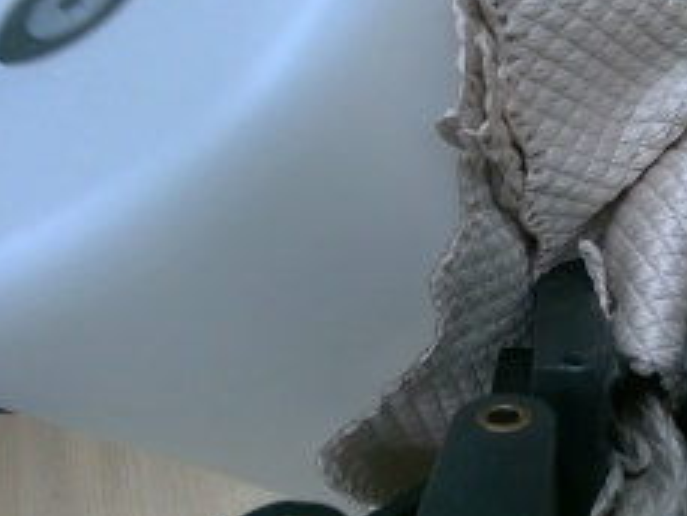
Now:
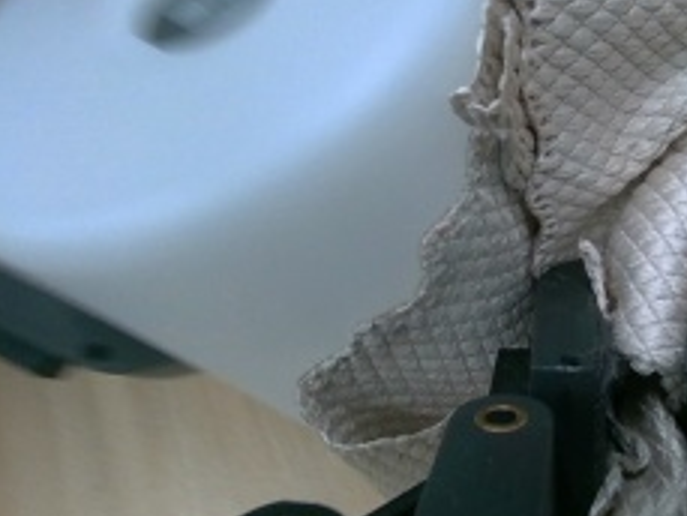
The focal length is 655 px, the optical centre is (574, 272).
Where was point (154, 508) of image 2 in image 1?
out of view
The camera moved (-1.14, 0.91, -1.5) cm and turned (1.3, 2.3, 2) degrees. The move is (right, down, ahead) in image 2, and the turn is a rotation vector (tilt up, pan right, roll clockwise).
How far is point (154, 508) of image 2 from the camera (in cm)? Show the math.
Same point in image 1: out of view, so can't triangulate
Depth by eye ≈ 18.5 cm
